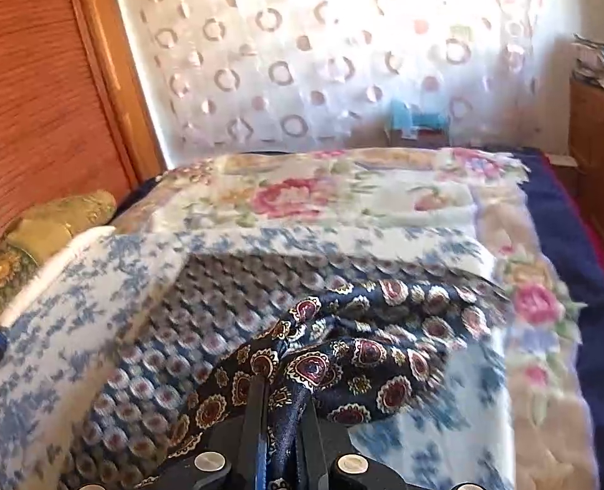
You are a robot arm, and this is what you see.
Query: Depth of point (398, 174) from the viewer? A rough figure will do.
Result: 121 cm
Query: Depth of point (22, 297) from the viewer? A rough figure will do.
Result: 41 cm
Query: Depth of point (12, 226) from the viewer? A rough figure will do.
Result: 52 cm
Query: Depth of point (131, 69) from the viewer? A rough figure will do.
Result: 202 cm
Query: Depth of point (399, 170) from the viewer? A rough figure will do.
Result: 123 cm
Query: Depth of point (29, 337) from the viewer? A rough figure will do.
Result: 36 cm
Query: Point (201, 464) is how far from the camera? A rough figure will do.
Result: 7 cm
